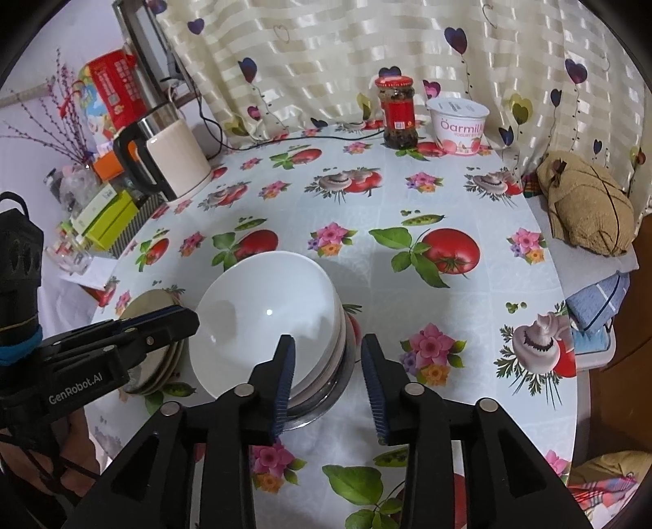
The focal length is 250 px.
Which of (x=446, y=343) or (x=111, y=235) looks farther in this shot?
(x=111, y=235)

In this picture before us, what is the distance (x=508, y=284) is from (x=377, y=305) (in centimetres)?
14.2

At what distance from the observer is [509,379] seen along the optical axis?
0.519ft

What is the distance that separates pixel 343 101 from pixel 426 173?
0.284 metres

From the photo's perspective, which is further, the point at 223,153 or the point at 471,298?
the point at 223,153

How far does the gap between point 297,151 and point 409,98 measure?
26.5 cm

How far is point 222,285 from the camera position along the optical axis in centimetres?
18.4

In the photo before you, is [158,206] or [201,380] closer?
[201,380]

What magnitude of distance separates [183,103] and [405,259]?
2.472 feet

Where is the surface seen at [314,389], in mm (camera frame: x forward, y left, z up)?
(138, 6, -66)

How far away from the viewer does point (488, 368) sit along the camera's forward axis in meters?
0.171

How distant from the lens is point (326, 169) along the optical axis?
412 millimetres

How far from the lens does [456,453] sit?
137mm

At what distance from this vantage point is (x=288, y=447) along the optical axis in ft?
0.576

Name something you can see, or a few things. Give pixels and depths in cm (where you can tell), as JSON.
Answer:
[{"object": "red-lidded jar", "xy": [397, 118], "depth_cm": 35.1}, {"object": "yogurt tub", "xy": [459, 126], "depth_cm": 31.0}, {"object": "kettle", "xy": [171, 158], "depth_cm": 42.8}, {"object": "brown cushion", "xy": [587, 203]}, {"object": "steel dish", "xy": [322, 407], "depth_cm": 15.4}]

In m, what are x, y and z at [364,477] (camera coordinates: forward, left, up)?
(0.147, -0.030, -0.156)

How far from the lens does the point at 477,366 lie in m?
0.175

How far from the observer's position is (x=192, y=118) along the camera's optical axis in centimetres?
54.8
